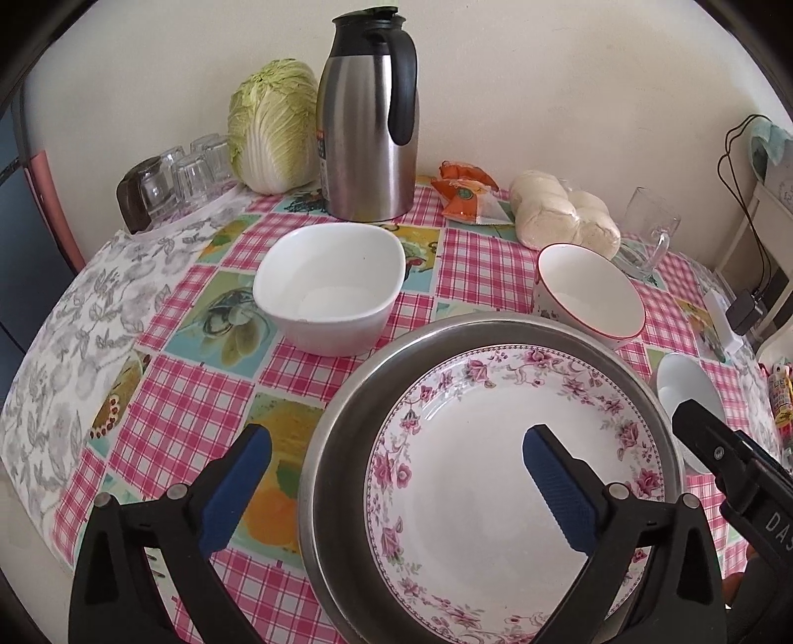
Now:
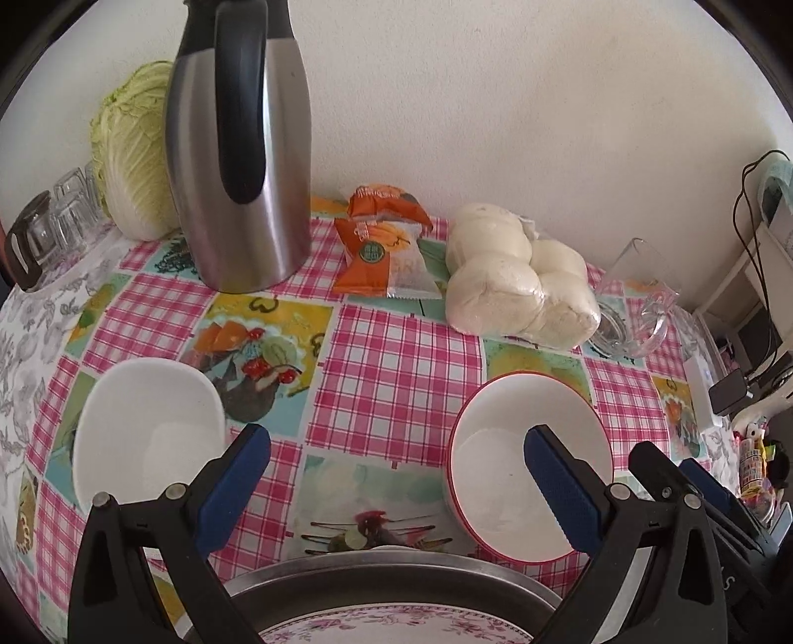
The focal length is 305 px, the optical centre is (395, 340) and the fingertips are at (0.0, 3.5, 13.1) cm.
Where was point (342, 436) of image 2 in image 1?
[461, 292]
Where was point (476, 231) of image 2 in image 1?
[529, 183]
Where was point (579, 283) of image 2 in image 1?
[602, 212]
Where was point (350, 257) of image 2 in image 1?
[446, 201]
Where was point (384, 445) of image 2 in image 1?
[489, 299]
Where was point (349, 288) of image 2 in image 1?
[451, 216]
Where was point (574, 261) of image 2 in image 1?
[598, 202]
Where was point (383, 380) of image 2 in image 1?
[482, 266]
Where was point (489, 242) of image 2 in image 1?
[539, 187]
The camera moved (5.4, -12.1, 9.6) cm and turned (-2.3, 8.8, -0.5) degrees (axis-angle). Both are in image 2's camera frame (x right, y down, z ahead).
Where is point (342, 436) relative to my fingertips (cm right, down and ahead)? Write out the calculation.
In image 1: (461, 292)
Lens distortion: small
With the camera's turn undone = (461, 292) rotated by (2.3, -8.8, 0.5) degrees = (414, 281)
Parallax in y = 281 − 436 = -155 px
Pixels from centre = 281 − 340 = -59 px
Depth = (focal length × move down − pixels from centre × move ahead) ÷ parallax = (305 × (-12.1) − (-59) × 9.6) ÷ (-155) = (-3690.5 − (-566.4)) ÷ (-155) = -3124.1 ÷ (-155) = 20.2 cm
Right of the camera ≈ -3.6 cm
Down from the camera ≈ 6.6 cm
Offset = (right, down, depth) − fingertips = (-3.6, 6.6, 20.2) − (0.0, 3.5, 13.1) = (-3.6, 3.1, 7.1) cm
Between the fingers? no
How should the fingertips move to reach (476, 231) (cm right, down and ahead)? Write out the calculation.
In image 1: (529, 183)
Lens distortion: too large to triangulate
Depth by eye ≈ 24.2 cm
Right of the camera ≈ 6.9 cm
Down from the camera ≈ -9.3 cm
Offset = (right, down, depth) − fingertips = (6.9, -9.3, 24.2) − (0.0, 3.5, 13.1) = (6.9, -12.8, 11.1) cm
Between the fingers? no
